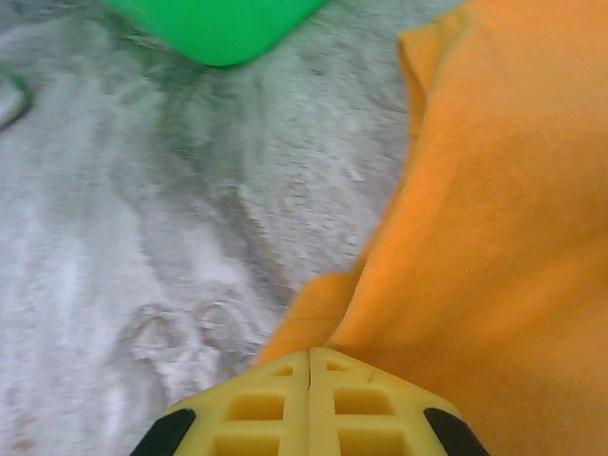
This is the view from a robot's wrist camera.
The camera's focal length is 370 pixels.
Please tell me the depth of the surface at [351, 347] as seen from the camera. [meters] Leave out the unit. 0.107
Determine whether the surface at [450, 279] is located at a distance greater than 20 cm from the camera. Nope
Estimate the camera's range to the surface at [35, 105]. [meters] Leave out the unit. 0.235
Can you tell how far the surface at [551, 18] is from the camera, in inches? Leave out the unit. 5.9
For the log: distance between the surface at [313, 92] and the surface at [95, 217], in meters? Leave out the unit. 0.121
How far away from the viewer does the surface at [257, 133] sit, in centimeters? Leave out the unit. 17.6
